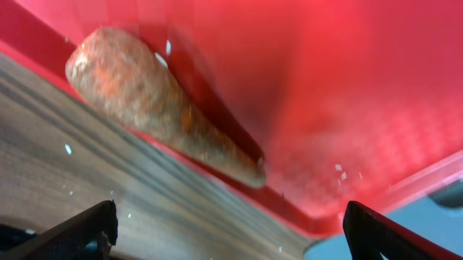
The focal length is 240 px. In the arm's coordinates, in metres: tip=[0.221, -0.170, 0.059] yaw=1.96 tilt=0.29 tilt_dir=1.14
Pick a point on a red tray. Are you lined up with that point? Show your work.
Red tray: pixel (323, 79)
Spot straight below the gripper: (213, 136)
Offset right in the image ≈ 0.072 m
Offset up in the image ≈ 0.021 m
Image right, in the arm's axes = (cos(yaw), sin(yaw)) = (cos(1.96), sin(1.96)) = (-0.379, 0.925)
Image up, in the arm's axes = (-sin(yaw), cos(yaw)) = (-0.925, -0.379)
Move = offset right · image right + offset up · image up = 0.072 · (-0.379, 0.925) + 0.021 · (-0.925, -0.379) = (-0.047, 0.059) m
New position = tip + move = (0.221, -0.170) + (-0.047, 0.059) = (0.174, -0.111) m
Distance to move = √((-0.047)² + 0.059²) = 0.075 m
Lined up (within 0.02 m)? 0.075 ≥ 0.02, so no
